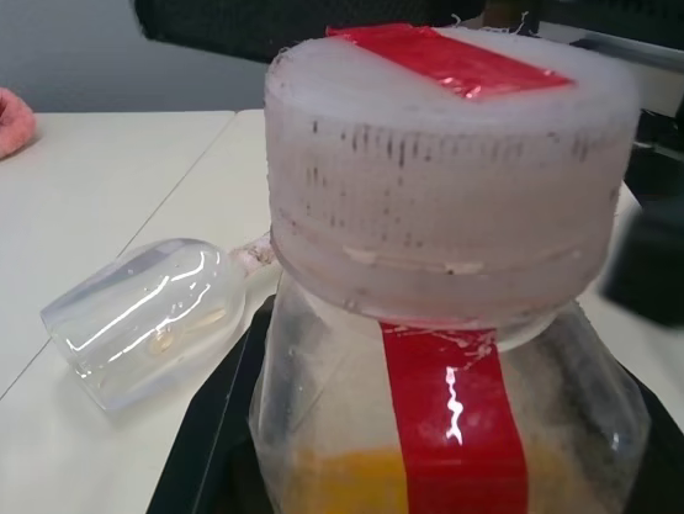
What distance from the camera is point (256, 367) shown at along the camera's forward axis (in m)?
0.07

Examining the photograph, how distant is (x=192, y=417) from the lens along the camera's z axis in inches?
2.54

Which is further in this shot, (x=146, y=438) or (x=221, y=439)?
(x=146, y=438)

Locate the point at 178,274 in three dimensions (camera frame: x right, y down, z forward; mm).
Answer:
(-77, 8, 233)

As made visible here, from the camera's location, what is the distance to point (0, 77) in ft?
2.13

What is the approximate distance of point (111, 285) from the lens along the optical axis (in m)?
0.22

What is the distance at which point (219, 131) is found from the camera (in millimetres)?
526

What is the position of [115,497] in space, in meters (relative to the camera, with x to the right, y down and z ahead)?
(-0.094, 0.101, 0.204)

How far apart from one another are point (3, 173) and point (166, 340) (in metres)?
0.37

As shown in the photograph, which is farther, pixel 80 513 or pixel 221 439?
pixel 80 513

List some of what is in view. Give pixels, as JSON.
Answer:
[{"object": "wine glass", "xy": [142, 330]}]

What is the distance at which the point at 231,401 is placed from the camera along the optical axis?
0.07 meters

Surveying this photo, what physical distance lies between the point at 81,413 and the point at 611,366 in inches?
9.73

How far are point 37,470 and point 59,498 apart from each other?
0.069 feet

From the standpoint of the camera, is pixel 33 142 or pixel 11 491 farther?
pixel 33 142

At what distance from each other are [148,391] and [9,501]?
0.07 meters

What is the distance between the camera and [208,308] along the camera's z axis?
0.24 metres

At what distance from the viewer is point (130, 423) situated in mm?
233
